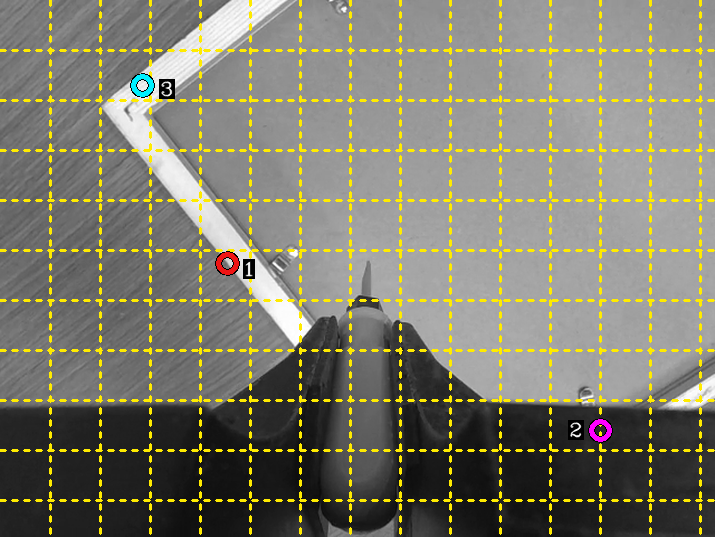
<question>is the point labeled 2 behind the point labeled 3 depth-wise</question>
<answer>no</answer>
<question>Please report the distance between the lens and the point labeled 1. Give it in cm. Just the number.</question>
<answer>28.1</answer>
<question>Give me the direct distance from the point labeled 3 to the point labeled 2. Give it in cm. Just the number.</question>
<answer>26.7</answer>
